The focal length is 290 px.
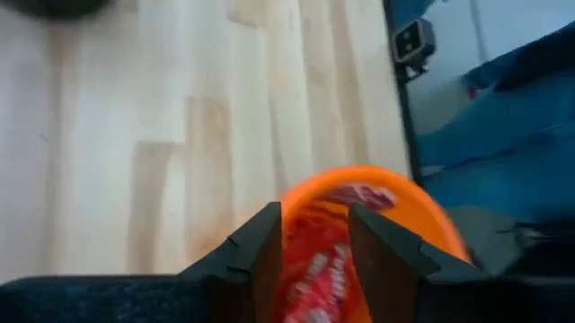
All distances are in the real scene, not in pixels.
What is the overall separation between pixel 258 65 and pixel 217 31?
0.05 m

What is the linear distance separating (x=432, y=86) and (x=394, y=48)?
0.08m

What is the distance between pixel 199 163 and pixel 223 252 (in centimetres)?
21.9

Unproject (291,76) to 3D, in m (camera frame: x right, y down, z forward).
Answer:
(0.002, -0.101, 0.336)

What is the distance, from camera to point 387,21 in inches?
16.71

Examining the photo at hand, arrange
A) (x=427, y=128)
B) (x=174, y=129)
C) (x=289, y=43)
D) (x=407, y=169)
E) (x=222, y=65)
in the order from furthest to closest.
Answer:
(x=427, y=128), (x=407, y=169), (x=289, y=43), (x=222, y=65), (x=174, y=129)

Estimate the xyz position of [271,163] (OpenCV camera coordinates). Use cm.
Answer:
(-1.9, -0.1, 30.3)

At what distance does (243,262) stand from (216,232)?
21.6 centimetres

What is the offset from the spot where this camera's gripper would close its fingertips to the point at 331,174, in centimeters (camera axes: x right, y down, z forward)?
(1.4, -1.3, 6.2)

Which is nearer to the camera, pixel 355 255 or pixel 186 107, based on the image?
pixel 355 255

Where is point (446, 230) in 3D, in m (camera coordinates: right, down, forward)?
(0.108, 0.046, 0.200)

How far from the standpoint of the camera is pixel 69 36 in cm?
25.1

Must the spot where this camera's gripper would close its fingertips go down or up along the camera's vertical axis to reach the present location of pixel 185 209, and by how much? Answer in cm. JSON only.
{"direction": "down", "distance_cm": 2.1}

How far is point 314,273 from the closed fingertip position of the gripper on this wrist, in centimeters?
13.7

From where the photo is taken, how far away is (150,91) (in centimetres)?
26.9

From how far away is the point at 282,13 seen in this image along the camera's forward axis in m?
0.35

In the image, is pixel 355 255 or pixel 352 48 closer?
pixel 355 255

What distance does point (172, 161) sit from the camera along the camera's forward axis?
26.4 cm

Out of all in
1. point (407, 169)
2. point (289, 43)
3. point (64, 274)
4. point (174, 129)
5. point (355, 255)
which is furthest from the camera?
point (407, 169)

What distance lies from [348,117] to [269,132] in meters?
0.11

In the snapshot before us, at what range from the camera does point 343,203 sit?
22.4 centimetres

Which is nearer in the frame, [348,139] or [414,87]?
[348,139]

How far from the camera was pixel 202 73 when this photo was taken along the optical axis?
0.29m

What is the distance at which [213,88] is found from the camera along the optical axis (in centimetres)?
29.4

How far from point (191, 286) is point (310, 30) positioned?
14.82 inches

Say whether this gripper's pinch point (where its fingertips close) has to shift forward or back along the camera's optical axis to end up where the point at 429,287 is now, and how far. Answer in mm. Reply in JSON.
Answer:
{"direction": "back", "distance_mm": 53}

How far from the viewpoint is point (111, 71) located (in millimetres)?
258
